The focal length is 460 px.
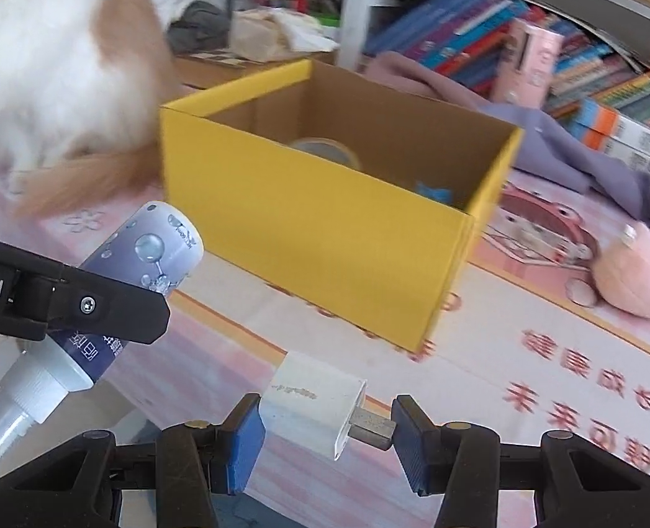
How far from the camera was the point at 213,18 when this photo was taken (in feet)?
2.70

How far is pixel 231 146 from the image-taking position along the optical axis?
0.994 feet

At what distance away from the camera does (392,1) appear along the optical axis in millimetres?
740

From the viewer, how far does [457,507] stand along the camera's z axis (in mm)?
62

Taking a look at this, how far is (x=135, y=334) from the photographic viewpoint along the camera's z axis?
0.14 m

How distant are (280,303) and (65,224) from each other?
0.731ft

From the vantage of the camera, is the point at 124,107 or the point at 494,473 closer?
the point at 494,473

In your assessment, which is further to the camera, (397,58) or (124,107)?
(397,58)

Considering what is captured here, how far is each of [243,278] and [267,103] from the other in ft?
0.61

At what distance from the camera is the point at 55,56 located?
32.5 cm

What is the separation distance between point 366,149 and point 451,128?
9.9 cm

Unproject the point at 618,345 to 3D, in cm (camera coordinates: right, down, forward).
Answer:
(26.5, 6.9, 35.3)

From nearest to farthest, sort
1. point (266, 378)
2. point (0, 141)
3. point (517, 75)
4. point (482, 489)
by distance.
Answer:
point (482, 489), point (266, 378), point (0, 141), point (517, 75)

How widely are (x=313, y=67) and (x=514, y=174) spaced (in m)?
0.31

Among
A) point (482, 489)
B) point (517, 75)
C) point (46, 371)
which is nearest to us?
point (482, 489)

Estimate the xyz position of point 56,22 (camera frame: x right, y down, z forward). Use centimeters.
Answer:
(-22.5, -20.9, 30.5)

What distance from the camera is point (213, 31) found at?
0.82m

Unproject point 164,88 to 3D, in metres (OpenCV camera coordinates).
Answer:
(-0.168, -0.187, 0.444)

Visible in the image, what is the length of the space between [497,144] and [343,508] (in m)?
0.34

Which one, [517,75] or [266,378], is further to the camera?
[517,75]

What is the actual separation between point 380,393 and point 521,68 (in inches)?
22.04

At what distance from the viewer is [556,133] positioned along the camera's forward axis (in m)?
0.58

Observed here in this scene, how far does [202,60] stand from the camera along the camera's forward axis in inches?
26.47
